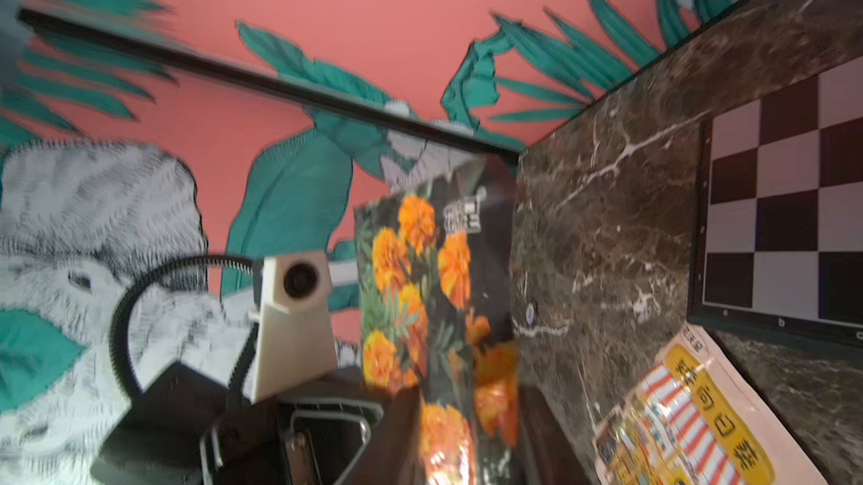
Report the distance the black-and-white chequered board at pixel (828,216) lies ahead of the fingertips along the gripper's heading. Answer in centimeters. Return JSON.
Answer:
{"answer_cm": 9.2}
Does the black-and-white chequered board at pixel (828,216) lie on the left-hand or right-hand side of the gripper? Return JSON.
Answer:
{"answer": "right"}
